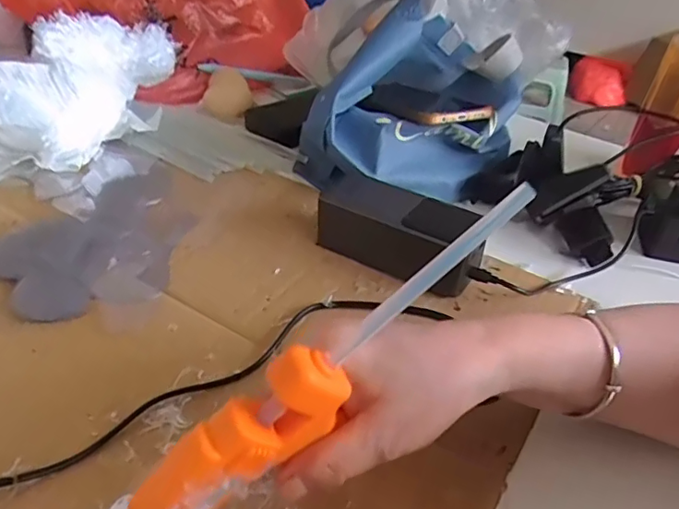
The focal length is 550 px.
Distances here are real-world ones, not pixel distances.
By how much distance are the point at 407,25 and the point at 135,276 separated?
0.344 metres

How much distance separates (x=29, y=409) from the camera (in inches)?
12.82

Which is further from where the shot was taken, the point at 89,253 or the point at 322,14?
the point at 322,14

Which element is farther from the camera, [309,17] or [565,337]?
[309,17]

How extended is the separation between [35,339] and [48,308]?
0.095ft

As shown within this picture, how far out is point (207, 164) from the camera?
1.882 ft

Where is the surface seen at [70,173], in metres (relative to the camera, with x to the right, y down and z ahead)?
(-0.263, -0.079, 0.554)

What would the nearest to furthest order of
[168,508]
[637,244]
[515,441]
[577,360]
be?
[168,508] < [577,360] < [515,441] < [637,244]

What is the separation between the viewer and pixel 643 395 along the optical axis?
28.6 cm

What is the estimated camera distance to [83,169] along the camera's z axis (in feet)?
1.823

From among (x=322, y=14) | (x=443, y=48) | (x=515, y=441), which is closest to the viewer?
(x=515, y=441)

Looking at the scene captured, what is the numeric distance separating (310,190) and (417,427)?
0.338 meters

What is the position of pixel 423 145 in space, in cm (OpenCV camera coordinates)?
(7.9, -10.2, 51.9)

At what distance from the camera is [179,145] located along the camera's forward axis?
1.934 ft

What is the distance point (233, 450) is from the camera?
22.3 centimetres

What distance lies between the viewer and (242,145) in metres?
0.595

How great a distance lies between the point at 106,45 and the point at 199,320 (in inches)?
15.51

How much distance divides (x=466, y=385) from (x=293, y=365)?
3.48 inches

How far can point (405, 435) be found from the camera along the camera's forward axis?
244 millimetres

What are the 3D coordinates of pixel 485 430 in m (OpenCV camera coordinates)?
(0.086, 0.104, 0.322)

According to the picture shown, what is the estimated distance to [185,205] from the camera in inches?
20.46

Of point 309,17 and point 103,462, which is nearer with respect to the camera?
point 103,462

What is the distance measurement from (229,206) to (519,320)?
1.024ft
